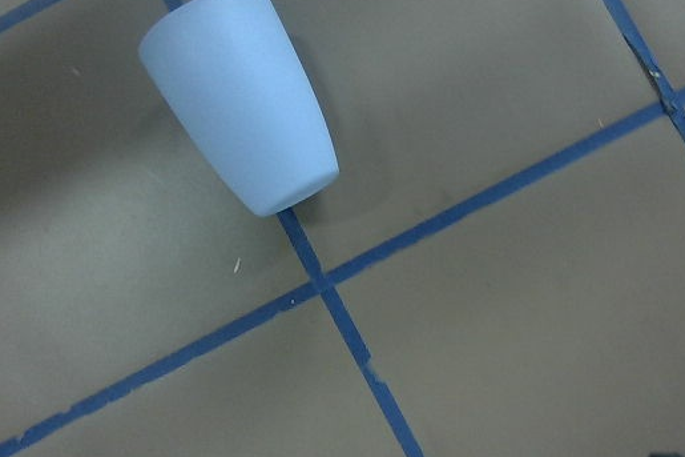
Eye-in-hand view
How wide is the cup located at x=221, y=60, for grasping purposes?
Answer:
0.069 m.
